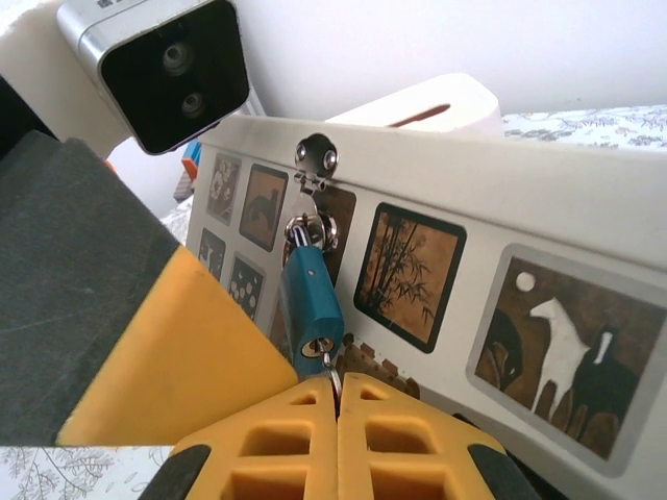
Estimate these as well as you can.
I'd like the distance from the camera to the padlock at x=310, y=302.
1. 47 millimetres
2. 68 millimetres
3. 140 millimetres
4. 97 millimetres
4

What depth does the camera see the white picture-panelled box at x=542, y=208 at?
1. 140 millimetres
2. 33 millimetres
3. 16 millimetres
4. 69 millimetres
4

Calculate the distance from the white picture-panelled box at x=542, y=208 to the hasp at x=315, y=156.
1. 182 millimetres
2. 67 millimetres
3. 41 millimetres
4. 111 millimetres
2

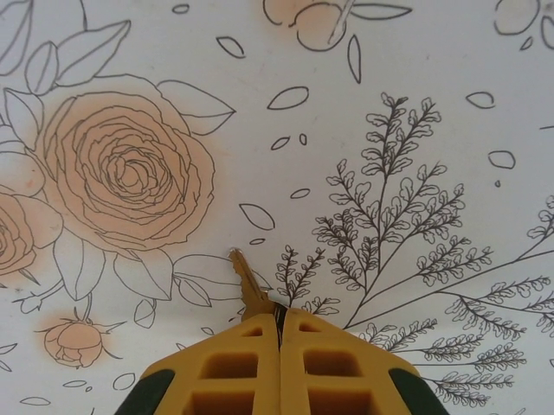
I'd like the distance from the camera to the surface at x=138, y=296.
1. 134 millimetres
2. 91 millimetres
3. 61 millimetres
4. 42 millimetres
2

What depth does the camera see the small brass key at x=247, y=281 at?
1. 165 millimetres
2. 89 millimetres
2

Calculate the distance from the small brass key at x=247, y=281 to the surface at x=178, y=305.
1. 10 millimetres
2. 21 millimetres
2

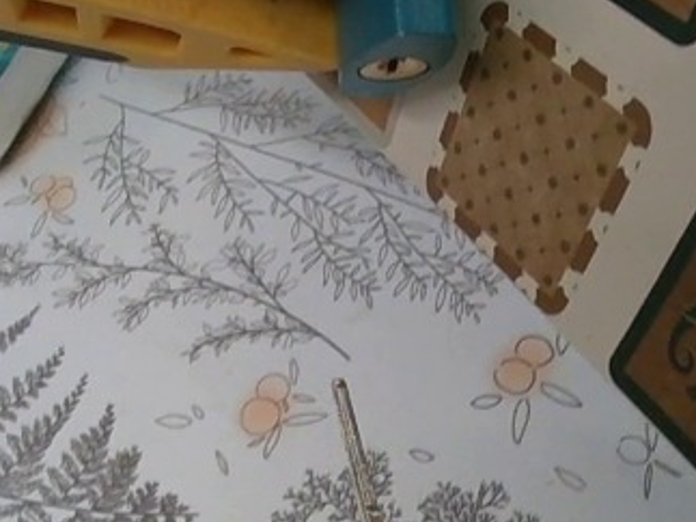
I'd like the distance from the camera to the padlock at x=393, y=24.
1. 349 millimetres
2. 94 millimetres
3. 181 millimetres
4. 48 millimetres
2

What depth does the camera see the surface at x=498, y=391 at?
1. 422 millimetres
2. 195 millimetres
2

Calculate the distance from the surface at x=507, y=201 to the padlock at x=393, y=24.
25 millimetres.

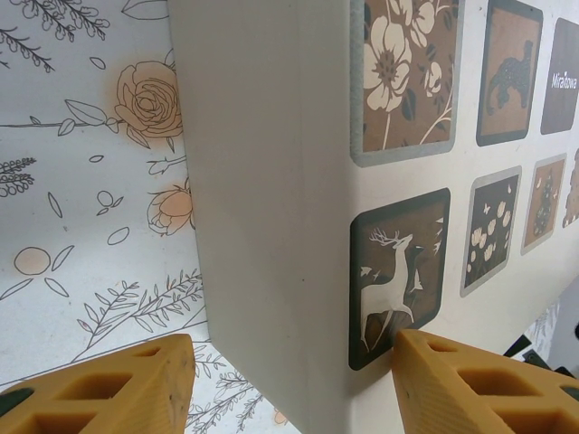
I'd like the distance from the camera to the white deer at x=387, y=297.
1. 255 millimetres
2. 442 millimetres
3. 147 millimetres
4. 85 millimetres
4

What depth does the camera see the surface at x=463, y=100 at?
1. 90 millimetres
2. 44 millimetres
1

Calculate the distance from the surface at x=387, y=233 to the surface at x=463, y=100.
1. 86 millimetres
2. 176 millimetres
3. 42 millimetres
4. 20 millimetres
3

